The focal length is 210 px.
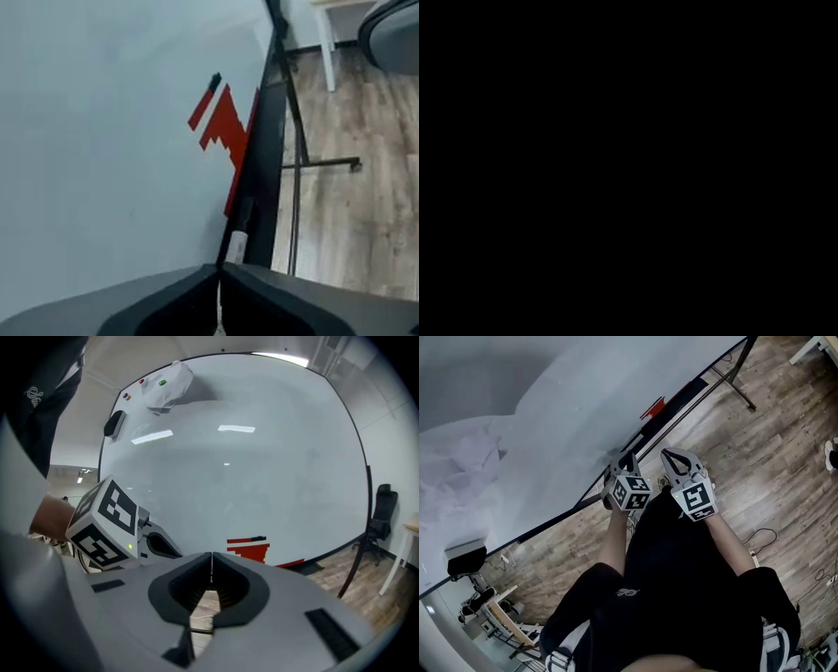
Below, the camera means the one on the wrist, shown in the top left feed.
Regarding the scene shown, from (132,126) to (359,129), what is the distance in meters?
1.50

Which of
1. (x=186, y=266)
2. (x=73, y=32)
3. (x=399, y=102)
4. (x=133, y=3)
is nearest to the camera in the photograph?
(x=73, y=32)

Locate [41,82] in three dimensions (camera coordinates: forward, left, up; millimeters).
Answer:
(75, 73, 36)

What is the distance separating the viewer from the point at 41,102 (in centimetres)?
7.5

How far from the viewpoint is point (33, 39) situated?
69 mm

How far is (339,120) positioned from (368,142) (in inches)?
10.80

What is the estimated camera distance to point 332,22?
1.79m

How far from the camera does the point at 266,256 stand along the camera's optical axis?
7.95 inches

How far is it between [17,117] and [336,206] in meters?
1.18

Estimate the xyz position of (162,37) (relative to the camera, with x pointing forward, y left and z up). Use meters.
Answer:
(0.147, 0.036, 0.099)

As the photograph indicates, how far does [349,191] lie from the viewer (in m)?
1.00

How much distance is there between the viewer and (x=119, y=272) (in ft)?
0.35

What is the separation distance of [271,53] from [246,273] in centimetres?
55.9

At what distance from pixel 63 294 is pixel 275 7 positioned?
238.8 centimetres

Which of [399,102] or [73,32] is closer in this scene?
[73,32]

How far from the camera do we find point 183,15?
0.17 meters

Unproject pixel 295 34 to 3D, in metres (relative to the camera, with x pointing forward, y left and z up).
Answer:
(2.080, -0.965, 1.485)

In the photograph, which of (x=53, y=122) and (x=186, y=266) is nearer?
(x=53, y=122)

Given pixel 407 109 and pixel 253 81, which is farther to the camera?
pixel 407 109

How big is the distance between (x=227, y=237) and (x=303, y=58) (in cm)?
252.3

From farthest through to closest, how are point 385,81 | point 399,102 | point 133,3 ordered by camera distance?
point 385,81 > point 399,102 > point 133,3

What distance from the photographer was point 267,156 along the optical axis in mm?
273

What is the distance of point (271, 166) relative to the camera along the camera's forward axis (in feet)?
0.86
